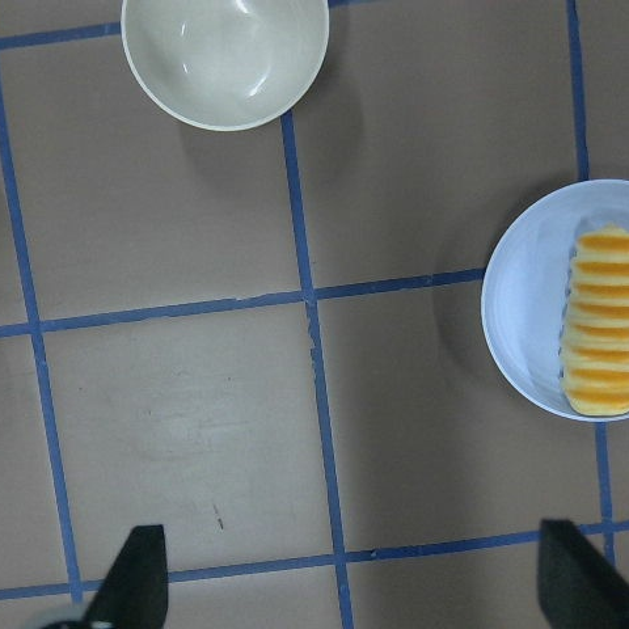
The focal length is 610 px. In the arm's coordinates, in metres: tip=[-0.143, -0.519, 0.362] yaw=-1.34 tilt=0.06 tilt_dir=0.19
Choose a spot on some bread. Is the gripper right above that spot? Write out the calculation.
Bread: at (608, 338)
Spot straight below the gripper: (318, 361)
Gap right in the image ~ 0.230 m
Gap up in the image ~ 0.018 m
Image right, in the arm's axes = (cos(yaw), sin(yaw)) = (cos(-1.34), sin(-1.34)) = (0.229, -0.973)
Image up, in the arm's axes = (-sin(yaw), cos(yaw)) = (0.973, 0.229)
Move = gap right * image right + gap up * image up = 0.230 * (0.229, -0.973) + 0.018 * (0.973, 0.229) = (0.070, -0.220) m
Goal = tip + move = (-0.143, -0.519) + (0.070, -0.220) = (-0.073, -0.739) m
Distance to move = sqrt(0.070**2 + (-0.220)**2) = 0.231 m
Lined up (within 0.02 m)? 0.231 >= 0.02, so no
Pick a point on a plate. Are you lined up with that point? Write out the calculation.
Plate: at (519, 315)
Spot straight below the gripper: (318, 361)
Gap right in the image ~ 0.174 m
Gap up in the image ~ 0.036 m
Image right, in the arm's axes = (cos(yaw), sin(yaw)) = (cos(-1.34), sin(-1.34)) = (0.229, -0.973)
Image up, in the arm's axes = (-sin(yaw), cos(yaw)) = (0.973, 0.229)
Move = gap right * image right + gap up * image up = 0.174 * (0.229, -0.973) + 0.036 * (0.973, 0.229) = (0.075, -0.161) m
Goal = tip + move = (-0.143, -0.519) + (0.075, -0.161) = (-0.068, -0.680) m
Distance to move = sqrt(0.075**2 + (-0.161)**2) = 0.178 m
Lined up (within 0.02 m)? 0.178 >= 0.02, so no
